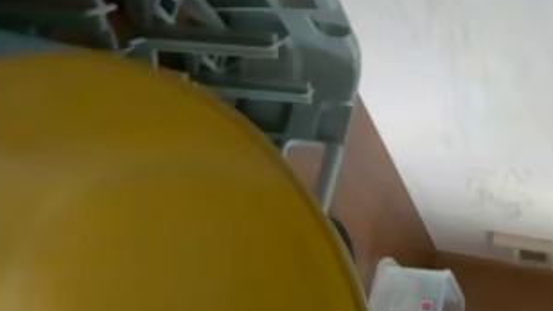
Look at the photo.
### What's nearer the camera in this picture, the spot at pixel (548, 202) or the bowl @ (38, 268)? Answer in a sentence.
The bowl @ (38, 268) is closer.

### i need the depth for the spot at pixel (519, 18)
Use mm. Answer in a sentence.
I'd say 482 millimetres.

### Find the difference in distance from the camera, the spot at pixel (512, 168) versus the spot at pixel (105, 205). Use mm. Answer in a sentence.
That's about 645 millimetres.

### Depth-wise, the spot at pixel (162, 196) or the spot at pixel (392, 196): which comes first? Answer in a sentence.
Pretty sure it's the spot at pixel (162, 196).

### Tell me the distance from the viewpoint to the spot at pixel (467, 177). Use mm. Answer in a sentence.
The depth is 859 millimetres.

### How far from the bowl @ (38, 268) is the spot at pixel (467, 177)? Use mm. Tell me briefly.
Looks like 797 millimetres.

